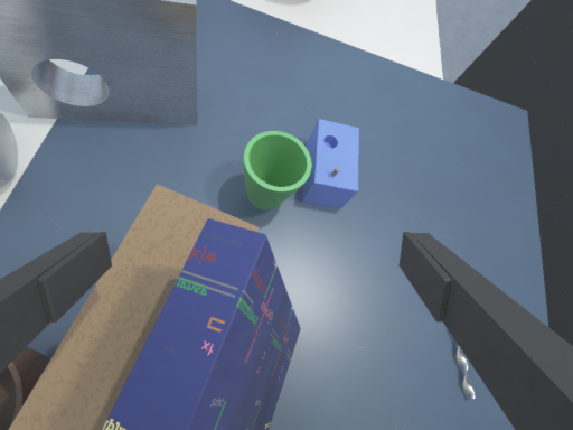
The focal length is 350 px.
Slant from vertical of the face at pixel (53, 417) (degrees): 90
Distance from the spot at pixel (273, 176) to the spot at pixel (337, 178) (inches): 2.2
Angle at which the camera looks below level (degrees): 65
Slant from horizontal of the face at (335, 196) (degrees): 90
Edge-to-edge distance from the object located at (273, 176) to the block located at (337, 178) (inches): 0.4
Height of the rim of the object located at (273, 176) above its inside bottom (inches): 2.2
